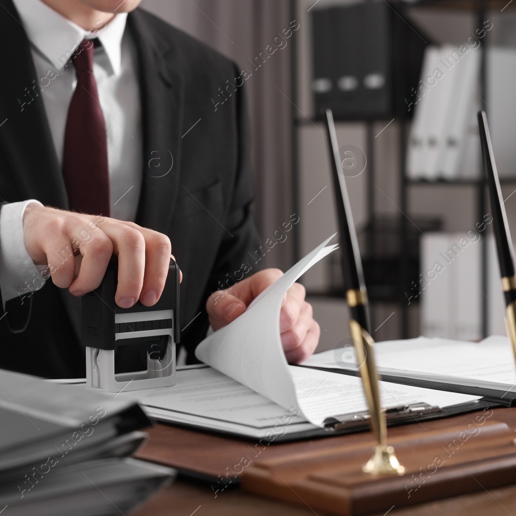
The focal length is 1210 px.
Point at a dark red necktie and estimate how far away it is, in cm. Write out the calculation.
Location: (85, 141)
Opposite edges: (84, 39), (89, 213)
Size in the image = √((89 − 84)² + (213 − 39)²) = 174 px
Actual size ≈ 18.2 cm
Depth = focal length × actual size ÷ size in the image = 1210 × 18.2 ÷ 174 = 126.6 cm
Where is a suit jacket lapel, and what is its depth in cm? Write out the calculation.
Location: (158, 125)
Opposite edges: (146, 14), (163, 232)
Size in the image = √((163 − 146)² + (232 − 14)²) = 219 px
Actual size ≈ 24.4 cm
Depth = focal length × actual size ÷ size in the image = 1210 × 24.4 ÷ 219 = 134.8 cm
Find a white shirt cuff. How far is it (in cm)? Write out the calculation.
Location: (17, 255)
Opposite edges: (11, 202), (21, 295)
Size in the image = √((21 − 11)² + (295 − 202)²) = 94 px
Actual size ≈ 7.5 cm
Depth = focal length × actual size ÷ size in the image = 1210 × 7.5 ÷ 94 = 96.5 cm
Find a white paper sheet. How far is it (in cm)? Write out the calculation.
Location: (262, 412)
Opposite edges: (110, 394), (479, 397)
Size in the image = √((479 − 110)² + (397 − 394)²) = 369 px
Actual size ≈ 26.6 cm
Depth = focal length × actual size ÷ size in the image = 1210 × 26.6 ÷ 369 = 87.2 cm
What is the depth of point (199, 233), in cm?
138.8
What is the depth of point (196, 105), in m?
1.445
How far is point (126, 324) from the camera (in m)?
0.898
